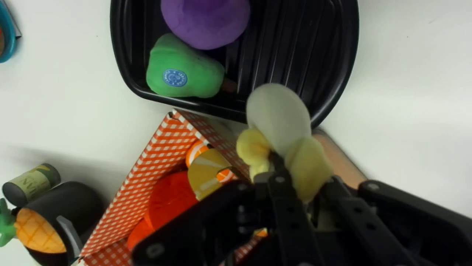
If the camera photo were rotated 180 degrees, which side of the banana plushy would the green toy at [184, 75] appear on: right or left? -> right
If the image were displayed upside down on a monitor, which of the banana plushy or the green toy at [184, 75] would a viewer see further down the screen? -> the green toy
Suppose a laser rangefinder on the camera measures both. Which reflection returns sooner, the green toy at [184, 75] or the banana plushy? -> the banana plushy
Does reaching the banana plushy with the camera take a longer move than reaching the green toy at [184, 75]? -> no
If every pixel's x is replaced by image width minus x, does the banana plushy then sit to the right or left of the green toy at [184, 75]? -> left
